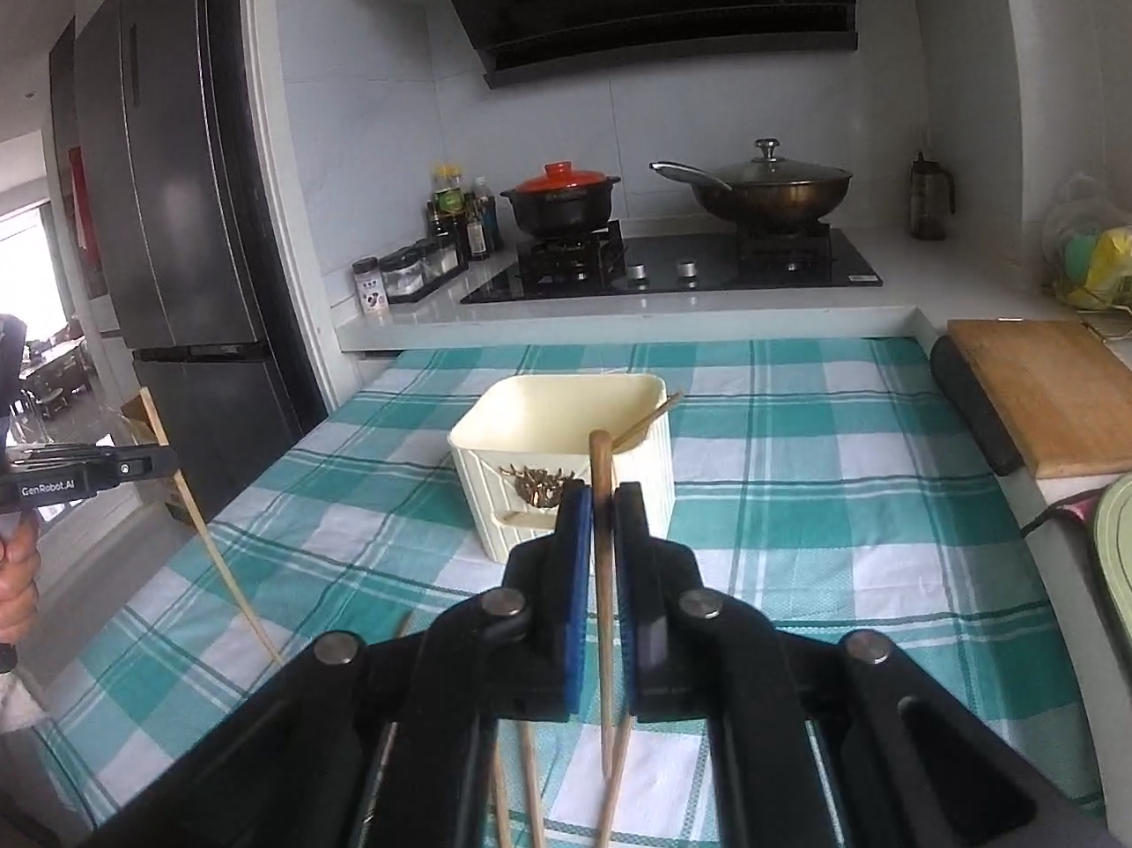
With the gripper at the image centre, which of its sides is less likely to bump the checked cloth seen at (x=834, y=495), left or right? left
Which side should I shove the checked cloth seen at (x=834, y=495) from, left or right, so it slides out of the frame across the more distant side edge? right
